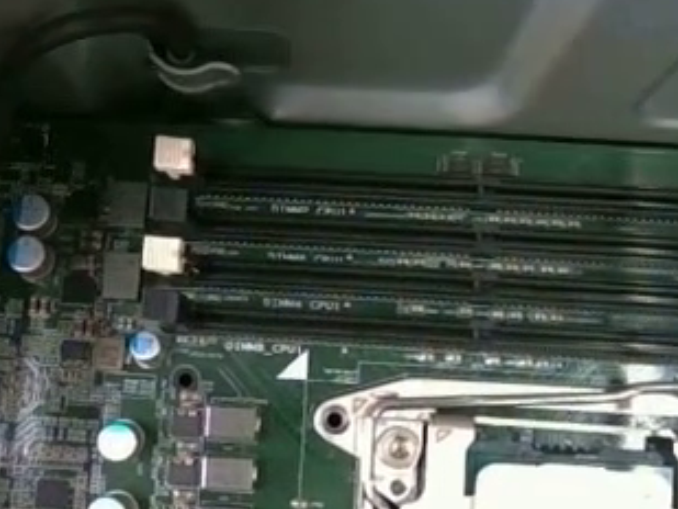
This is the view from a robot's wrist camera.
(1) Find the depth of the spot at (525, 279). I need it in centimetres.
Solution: Its depth is about 18.7 centimetres.
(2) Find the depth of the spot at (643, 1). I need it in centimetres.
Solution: Its depth is about 14.3 centimetres.
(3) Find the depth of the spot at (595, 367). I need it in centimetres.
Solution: Its depth is about 18.4 centimetres.
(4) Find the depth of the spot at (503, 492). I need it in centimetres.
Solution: Its depth is about 17.2 centimetres.
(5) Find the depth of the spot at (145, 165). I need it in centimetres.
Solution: Its depth is about 19.0 centimetres.
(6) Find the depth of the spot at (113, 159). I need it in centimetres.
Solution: Its depth is about 19.0 centimetres.
